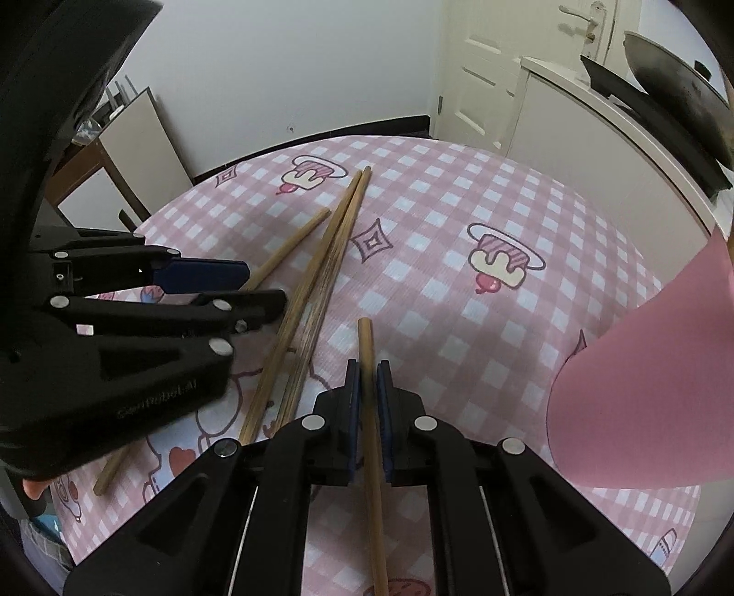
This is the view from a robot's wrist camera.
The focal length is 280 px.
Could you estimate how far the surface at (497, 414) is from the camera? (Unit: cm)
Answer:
11.4cm, roughly.
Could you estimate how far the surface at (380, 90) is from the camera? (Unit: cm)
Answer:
116.8cm, roughly.
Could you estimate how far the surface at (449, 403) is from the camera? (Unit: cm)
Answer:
11.9cm, roughly.
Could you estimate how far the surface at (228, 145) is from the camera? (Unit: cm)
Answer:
116.4cm, roughly.
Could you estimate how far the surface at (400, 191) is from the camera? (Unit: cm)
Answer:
18.6cm, roughly.
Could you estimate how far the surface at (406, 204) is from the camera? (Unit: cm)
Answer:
17.9cm, roughly.
